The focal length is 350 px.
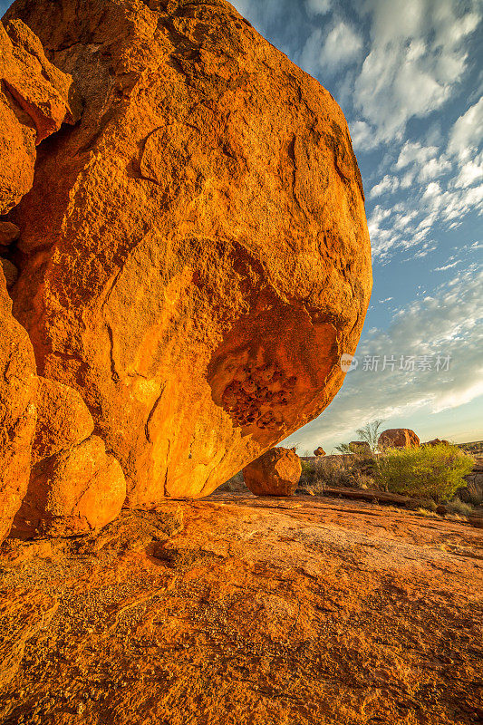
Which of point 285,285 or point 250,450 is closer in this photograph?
point 285,285

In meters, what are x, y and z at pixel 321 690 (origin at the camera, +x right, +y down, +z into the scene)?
(0.31, 1.26, 1.34)

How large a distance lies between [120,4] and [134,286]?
6.93 feet

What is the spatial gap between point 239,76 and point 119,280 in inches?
77.0

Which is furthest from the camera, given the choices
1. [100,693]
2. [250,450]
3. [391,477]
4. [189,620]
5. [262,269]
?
[391,477]

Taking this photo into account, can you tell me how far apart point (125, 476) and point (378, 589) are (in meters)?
2.00

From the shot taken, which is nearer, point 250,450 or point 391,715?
point 391,715

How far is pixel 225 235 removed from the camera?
284 centimetres

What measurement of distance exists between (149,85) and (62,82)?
1.82 ft

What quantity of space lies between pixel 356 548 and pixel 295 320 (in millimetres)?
2110

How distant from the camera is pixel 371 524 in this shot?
4598 millimetres

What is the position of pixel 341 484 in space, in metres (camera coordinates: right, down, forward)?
(3.35, 4.09, 11.67)

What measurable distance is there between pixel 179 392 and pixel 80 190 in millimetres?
1796

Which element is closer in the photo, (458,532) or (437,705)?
(437,705)

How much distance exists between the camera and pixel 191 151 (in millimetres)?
2555

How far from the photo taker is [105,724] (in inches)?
45.1

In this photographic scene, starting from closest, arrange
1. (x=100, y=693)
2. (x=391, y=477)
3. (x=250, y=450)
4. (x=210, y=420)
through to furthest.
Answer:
(x=100, y=693) → (x=210, y=420) → (x=250, y=450) → (x=391, y=477)

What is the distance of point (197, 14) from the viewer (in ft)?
9.23

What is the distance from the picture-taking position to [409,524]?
5.03 meters

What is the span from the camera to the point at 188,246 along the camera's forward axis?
2.74 metres

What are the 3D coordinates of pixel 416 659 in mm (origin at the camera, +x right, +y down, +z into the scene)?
(796, 1351, 1582)

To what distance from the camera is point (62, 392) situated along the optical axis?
2324 mm

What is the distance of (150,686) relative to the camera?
1295 mm
